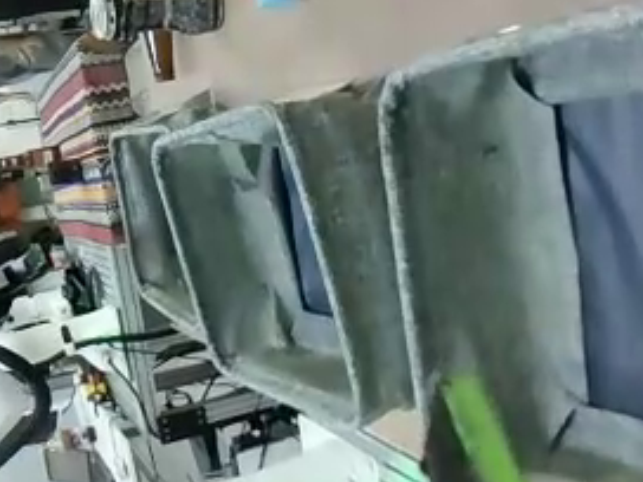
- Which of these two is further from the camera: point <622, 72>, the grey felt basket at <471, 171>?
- That would be the grey felt basket at <471, 171>.
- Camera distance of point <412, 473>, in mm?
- Roughly 966 millimeters.
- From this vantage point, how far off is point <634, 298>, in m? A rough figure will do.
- Depth: 0.40 meters.
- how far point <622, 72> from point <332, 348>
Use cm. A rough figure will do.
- Just about 41 centimeters.
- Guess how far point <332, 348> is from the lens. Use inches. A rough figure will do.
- I'd say 29 inches.
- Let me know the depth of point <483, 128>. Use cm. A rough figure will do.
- 44 centimeters.
